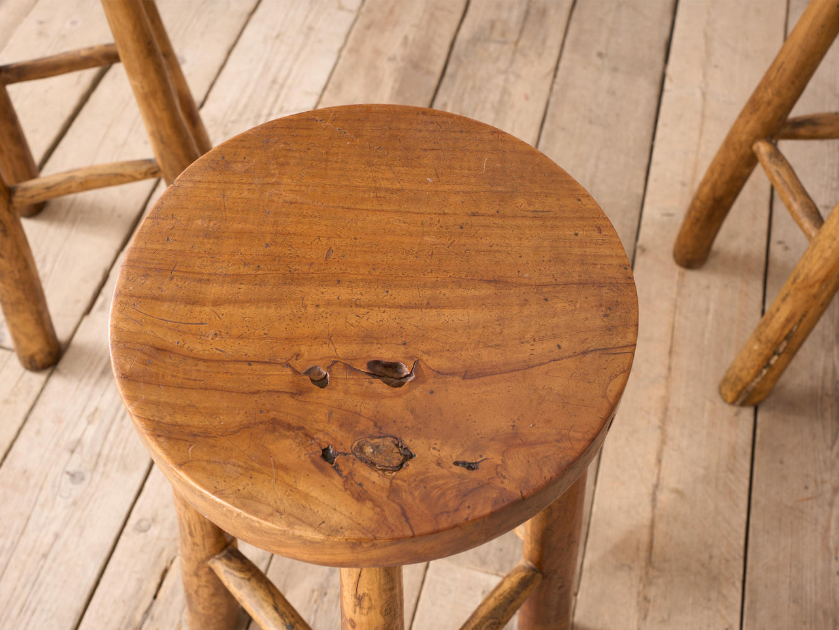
which one closer to camera, the wooden rung @ column 83, row 180 or the distressed wood knot @ column 382, row 452?
A: the distressed wood knot
B: the wooden rung
=> A
How far back from the lens is the cherrywood seat top?
A: 2.92 metres
B: 1.57 metres
C: 0.85 metres
D: 5.42 metres
=> C
I'm wondering how far the distressed wood knot @ column 382, row 452 is from the wooden rung @ column 83, row 180.
A: 1.48 metres
B: 0.68 metres
C: 0.14 metres
D: 0.31 metres
=> B
For this image, is the camera closer to the spot at pixel column 97, row 407 or not, when compared with the spot at pixel column 440, row 15?
A: Yes
B: No
=> A
closest to cam between the spot at pixel column 479, row 86 and the spot at pixel column 706, row 414?
A: the spot at pixel column 479, row 86
B: the spot at pixel column 706, row 414
=> B
